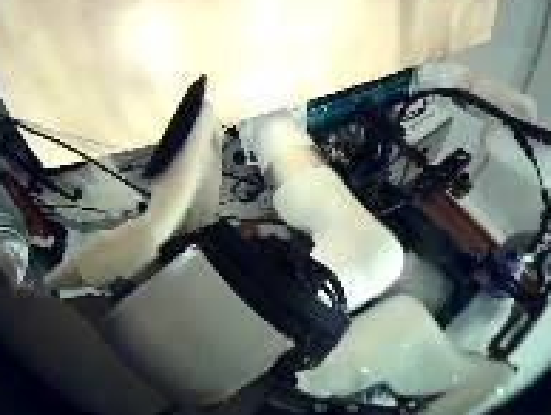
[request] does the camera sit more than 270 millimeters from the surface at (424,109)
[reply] Yes
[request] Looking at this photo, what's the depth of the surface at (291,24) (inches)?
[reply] 7.8 inches
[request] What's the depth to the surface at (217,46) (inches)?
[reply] 7.9 inches
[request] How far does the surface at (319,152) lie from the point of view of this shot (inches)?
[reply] 12.1 inches
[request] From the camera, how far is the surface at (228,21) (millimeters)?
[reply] 177 millimeters
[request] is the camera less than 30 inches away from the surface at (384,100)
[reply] Yes
